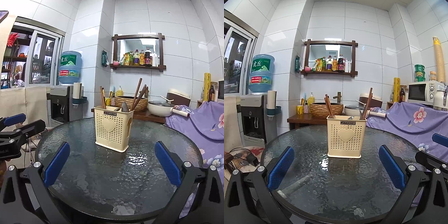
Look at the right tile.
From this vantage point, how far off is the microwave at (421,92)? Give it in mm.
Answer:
It's 847 mm away.
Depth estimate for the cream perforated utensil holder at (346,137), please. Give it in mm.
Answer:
372 mm or so.
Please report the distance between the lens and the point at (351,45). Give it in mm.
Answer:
Depth: 1319 mm.
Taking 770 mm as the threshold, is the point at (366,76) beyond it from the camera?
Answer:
Yes.
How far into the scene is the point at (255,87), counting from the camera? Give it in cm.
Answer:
Somewhere near 79.1 cm.
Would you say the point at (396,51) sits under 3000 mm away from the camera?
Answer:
Yes.
